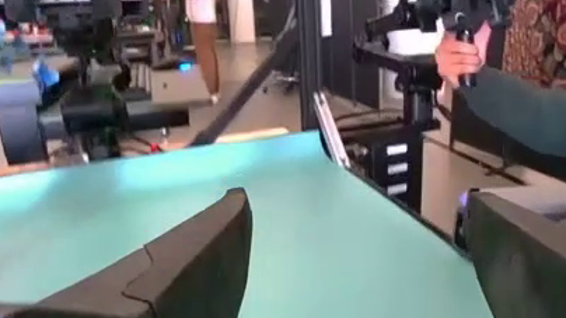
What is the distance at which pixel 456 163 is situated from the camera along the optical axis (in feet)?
10.322

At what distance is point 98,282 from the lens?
0.066 metres

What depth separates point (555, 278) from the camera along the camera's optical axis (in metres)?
0.070

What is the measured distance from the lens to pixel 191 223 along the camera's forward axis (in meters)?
0.087

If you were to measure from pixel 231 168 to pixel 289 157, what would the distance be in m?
0.103

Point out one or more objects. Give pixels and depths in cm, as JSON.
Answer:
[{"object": "green sleeve", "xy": [552, 115], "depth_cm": 63.8}]

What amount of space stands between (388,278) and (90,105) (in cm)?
50.3

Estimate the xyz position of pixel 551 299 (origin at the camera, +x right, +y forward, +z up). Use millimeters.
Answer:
(44, 71, -23)

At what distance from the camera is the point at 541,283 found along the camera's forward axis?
0.242 feet

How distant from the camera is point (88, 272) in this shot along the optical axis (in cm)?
51.0

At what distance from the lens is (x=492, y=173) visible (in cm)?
295.8

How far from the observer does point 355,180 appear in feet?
2.278

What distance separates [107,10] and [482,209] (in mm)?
570

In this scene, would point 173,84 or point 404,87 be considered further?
point 173,84

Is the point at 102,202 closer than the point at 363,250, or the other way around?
the point at 363,250

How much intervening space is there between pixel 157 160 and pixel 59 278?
0.909 feet

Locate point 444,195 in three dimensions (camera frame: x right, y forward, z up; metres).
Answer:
(0.980, 2.687, -0.219)

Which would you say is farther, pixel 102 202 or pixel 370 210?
pixel 102 202
